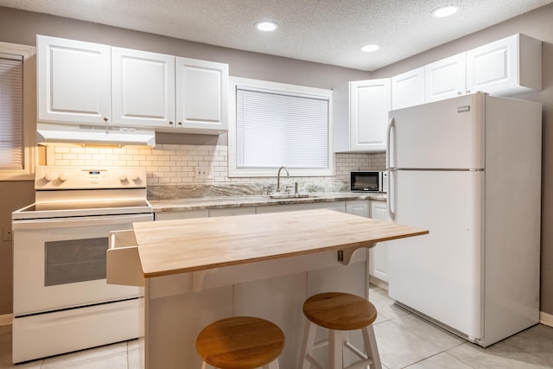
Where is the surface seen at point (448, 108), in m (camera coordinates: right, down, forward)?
(1.25, -0.55, 2.29)

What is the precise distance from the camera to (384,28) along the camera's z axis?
286 centimetres

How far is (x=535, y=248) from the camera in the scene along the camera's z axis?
247 cm

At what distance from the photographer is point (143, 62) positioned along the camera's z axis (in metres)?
2.61

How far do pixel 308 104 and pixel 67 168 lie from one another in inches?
101

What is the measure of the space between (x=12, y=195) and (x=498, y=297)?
375 cm

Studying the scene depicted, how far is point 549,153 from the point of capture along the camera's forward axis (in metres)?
2.50

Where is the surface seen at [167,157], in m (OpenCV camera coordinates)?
(-1.06, -0.26, 3.04)

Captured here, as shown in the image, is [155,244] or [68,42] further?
[68,42]

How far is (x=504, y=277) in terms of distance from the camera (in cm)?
225

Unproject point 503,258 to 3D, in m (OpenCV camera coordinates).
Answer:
(1.62, 0.53, 2.25)

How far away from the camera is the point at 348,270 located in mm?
1727

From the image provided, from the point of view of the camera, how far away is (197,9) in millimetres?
2508

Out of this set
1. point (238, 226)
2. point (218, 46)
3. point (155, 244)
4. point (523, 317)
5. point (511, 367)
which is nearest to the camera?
point (155, 244)

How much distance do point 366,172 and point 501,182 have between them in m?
1.62

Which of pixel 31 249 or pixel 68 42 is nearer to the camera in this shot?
pixel 31 249

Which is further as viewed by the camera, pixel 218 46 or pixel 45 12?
pixel 218 46

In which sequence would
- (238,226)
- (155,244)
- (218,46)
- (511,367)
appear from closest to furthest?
(155,244) → (238,226) → (511,367) → (218,46)

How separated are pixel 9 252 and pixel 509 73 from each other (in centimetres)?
418

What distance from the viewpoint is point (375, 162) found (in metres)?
4.20

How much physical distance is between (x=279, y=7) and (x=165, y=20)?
38.9 inches

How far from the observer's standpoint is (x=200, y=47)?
3172mm

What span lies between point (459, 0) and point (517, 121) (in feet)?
3.27
